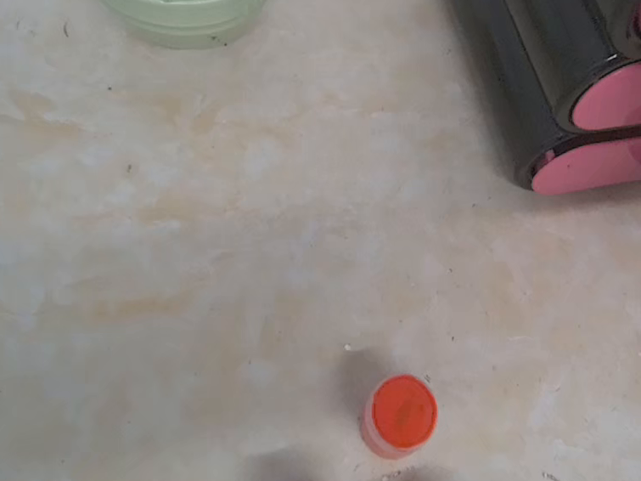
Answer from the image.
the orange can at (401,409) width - 4 cm
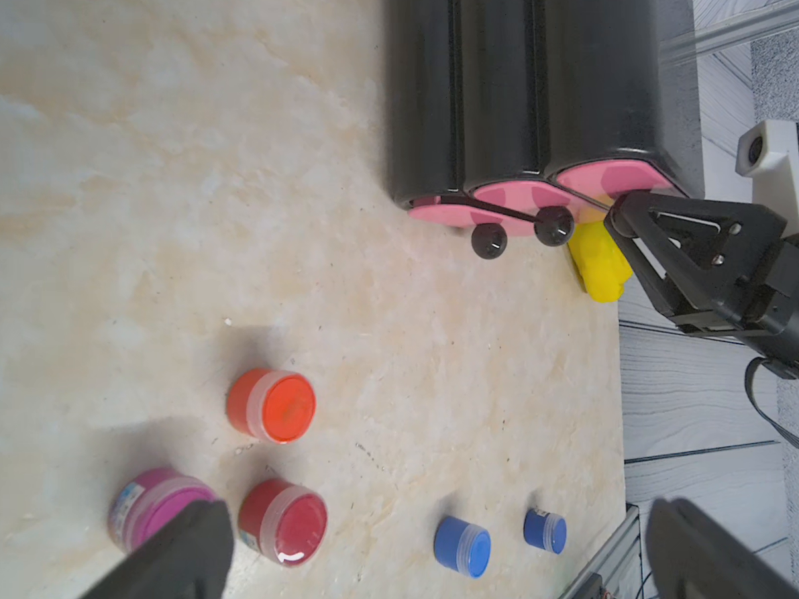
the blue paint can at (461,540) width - 4 cm
